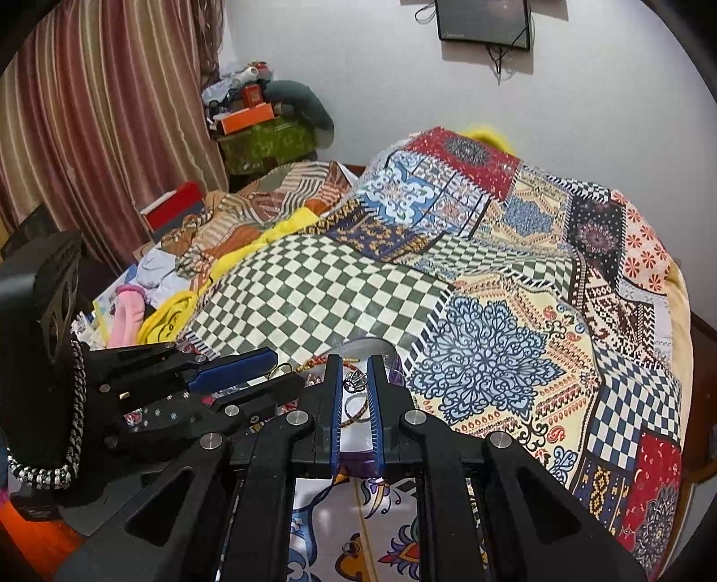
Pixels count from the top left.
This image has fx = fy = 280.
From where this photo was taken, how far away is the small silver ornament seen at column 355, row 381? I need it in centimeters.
Estimated at 19.1 cm.

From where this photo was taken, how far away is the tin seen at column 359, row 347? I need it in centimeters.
Estimated at 21.1 cm.

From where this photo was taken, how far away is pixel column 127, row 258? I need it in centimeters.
Estimated at 129.1 cm.

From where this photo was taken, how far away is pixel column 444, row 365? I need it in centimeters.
Estimated at 22.1 cm.

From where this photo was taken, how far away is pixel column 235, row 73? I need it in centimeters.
Estimated at 126.4 cm.

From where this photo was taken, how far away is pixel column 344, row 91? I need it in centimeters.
Estimated at 123.5 cm.

